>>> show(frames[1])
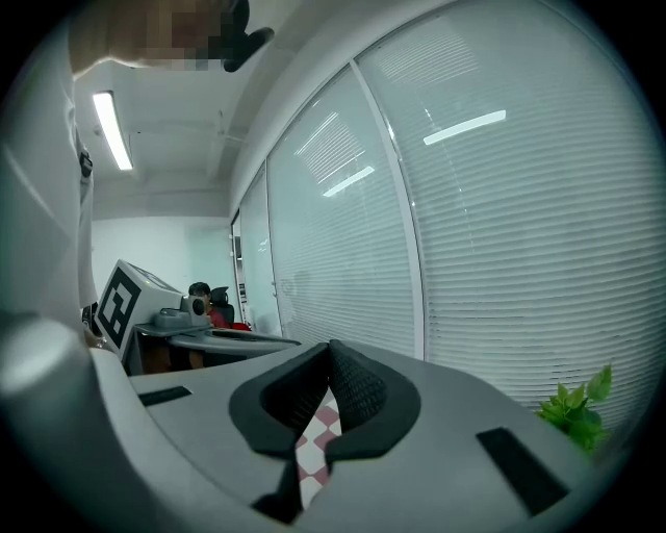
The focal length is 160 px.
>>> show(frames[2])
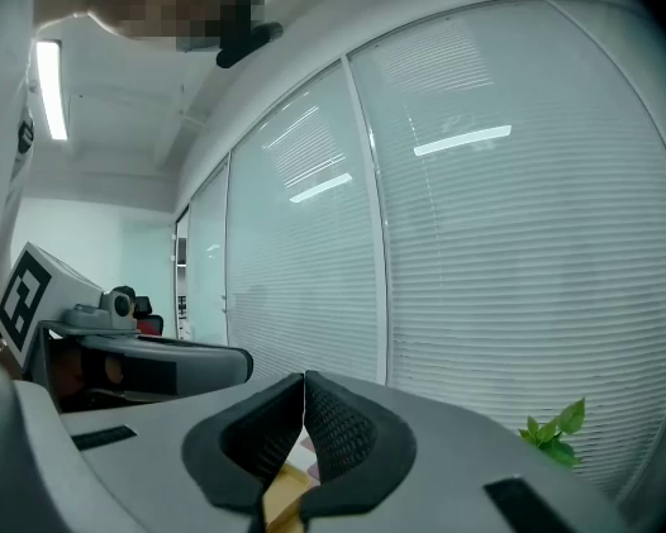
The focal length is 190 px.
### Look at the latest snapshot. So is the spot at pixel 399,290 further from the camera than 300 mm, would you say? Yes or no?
yes

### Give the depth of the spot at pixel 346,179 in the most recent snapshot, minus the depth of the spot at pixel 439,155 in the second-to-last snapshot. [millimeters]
338 mm

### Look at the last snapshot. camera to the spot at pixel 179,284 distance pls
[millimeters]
around 2389 mm

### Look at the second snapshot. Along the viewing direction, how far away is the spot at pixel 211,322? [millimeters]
around 1344 mm

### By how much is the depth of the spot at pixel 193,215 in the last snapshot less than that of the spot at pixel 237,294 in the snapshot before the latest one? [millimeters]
865 mm

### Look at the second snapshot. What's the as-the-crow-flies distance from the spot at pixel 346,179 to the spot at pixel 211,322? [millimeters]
around 1466 mm

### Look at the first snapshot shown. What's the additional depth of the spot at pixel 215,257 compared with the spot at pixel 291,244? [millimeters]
around 1607 mm

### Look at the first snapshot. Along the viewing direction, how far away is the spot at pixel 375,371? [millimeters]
around 63 mm

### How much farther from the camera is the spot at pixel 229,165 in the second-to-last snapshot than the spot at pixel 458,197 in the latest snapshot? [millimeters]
2082 mm

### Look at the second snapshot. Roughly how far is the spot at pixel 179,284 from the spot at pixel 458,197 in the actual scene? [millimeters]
around 3350 mm

